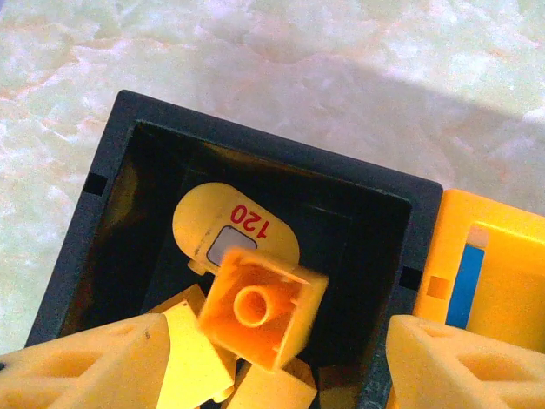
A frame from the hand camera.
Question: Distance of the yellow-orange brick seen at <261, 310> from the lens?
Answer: 13.0 centimetres

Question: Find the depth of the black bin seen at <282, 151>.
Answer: 11.9 centimetres

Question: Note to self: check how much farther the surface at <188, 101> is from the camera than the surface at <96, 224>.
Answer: 8.5 centimetres

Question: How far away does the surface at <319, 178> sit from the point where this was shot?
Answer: 12.3 centimetres

